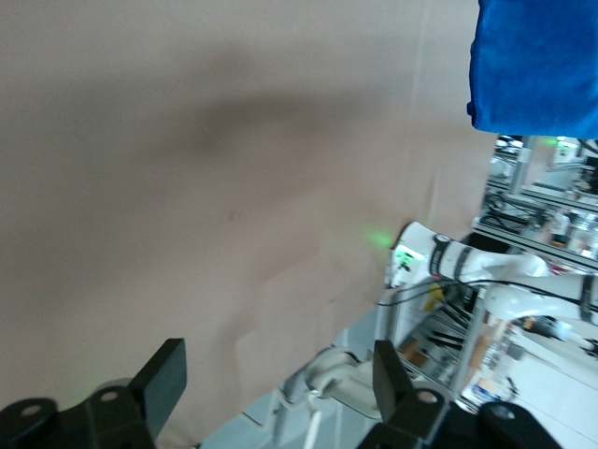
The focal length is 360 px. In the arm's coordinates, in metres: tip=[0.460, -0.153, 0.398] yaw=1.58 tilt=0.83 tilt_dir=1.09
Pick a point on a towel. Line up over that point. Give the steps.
Towel: pixel (534, 49)
Spot straight below the gripper: (56, 181)
Gap right in the image ≈ 0.351 m
Gap up in the image ≈ 0.129 m
Image right, in the arm's axes = (cos(yaw), sin(yaw)) = (cos(1.58), sin(1.58)) = (-0.009, 1.000)
Image up, in the arm's axes = (-sin(yaw), cos(yaw)) = (-1.000, -0.009)
Move = gap right · image right + gap up · image up = 0.351 · (-0.009, 1.000) + 0.129 · (-1.000, -0.009) = (-0.132, 0.350) m
Goal = tip + move = (0.460, -0.153) + (-0.132, 0.350) = (0.328, 0.197) m
Length of the move = √((-0.132)² + 0.350²) = 0.374 m
Lined up already (within 0.02 m)? 0.374 ≥ 0.02, so no
